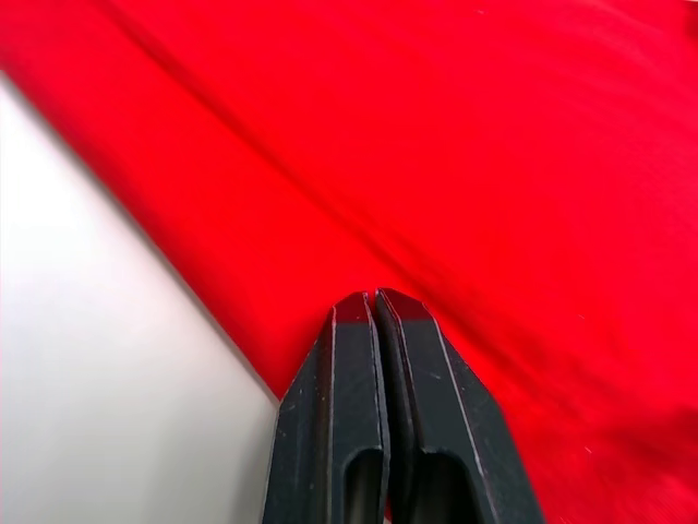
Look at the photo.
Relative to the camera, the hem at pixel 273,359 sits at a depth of 9.4 cm.
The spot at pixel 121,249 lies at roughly 12.3 cm from the camera.
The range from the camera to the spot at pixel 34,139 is 14.1 cm.
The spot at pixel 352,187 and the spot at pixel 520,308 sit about 5.2 cm from each other.
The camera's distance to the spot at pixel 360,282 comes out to 10.2 cm.
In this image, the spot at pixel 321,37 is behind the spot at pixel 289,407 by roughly 8.3 cm.
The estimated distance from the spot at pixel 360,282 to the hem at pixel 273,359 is 2.7 cm.
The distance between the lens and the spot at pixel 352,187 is 11.5 cm.
